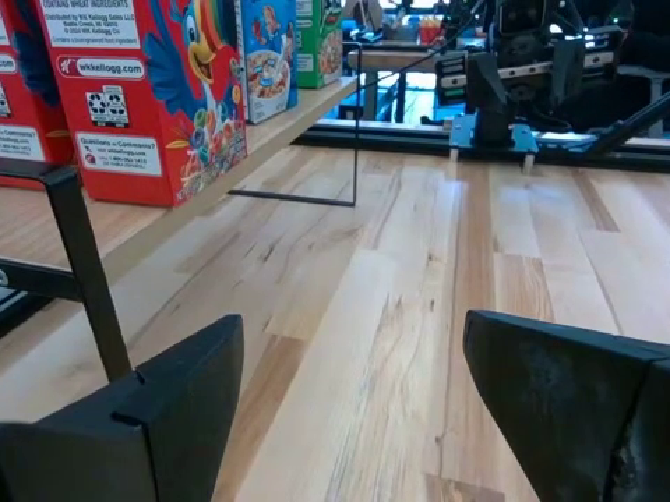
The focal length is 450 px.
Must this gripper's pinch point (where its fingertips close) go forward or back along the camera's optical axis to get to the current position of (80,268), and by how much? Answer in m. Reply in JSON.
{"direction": "forward", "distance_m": 0.024}

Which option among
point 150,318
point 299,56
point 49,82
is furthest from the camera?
point 299,56

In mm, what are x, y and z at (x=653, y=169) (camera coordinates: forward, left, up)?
(660, -450, 116)

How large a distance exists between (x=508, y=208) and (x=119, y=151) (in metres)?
0.478

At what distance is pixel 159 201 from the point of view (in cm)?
17.6

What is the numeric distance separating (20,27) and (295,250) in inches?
12.46

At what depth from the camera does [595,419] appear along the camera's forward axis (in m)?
0.065

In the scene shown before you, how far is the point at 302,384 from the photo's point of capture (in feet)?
0.973

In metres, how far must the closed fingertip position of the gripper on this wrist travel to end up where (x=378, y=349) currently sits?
0.226

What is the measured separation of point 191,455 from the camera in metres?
0.073

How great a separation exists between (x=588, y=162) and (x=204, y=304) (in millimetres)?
596

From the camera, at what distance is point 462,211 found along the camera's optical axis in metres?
0.540

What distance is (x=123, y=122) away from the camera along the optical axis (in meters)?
0.162

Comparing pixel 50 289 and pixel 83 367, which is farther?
pixel 83 367

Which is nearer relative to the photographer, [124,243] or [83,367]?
[124,243]

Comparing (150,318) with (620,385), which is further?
(150,318)

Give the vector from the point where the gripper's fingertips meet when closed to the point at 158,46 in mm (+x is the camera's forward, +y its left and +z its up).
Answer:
(43, 65, 91)

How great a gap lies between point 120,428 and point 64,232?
0.092m

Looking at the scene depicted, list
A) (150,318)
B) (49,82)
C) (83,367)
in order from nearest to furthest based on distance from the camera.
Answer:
(49,82)
(83,367)
(150,318)

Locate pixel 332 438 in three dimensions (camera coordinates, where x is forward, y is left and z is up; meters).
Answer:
(0.260, 0.002, -0.109)

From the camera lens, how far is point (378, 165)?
26.83 inches

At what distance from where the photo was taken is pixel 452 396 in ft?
0.952

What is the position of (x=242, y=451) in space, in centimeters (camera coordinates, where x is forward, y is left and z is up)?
(25.2, 5.3, -11.4)

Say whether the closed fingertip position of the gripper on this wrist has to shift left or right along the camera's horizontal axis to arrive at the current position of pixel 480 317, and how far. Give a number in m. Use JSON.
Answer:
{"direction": "right", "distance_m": 0.027}

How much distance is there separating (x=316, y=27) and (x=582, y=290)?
0.323 m

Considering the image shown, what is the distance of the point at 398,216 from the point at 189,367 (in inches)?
18.21

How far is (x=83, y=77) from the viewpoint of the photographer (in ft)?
0.512
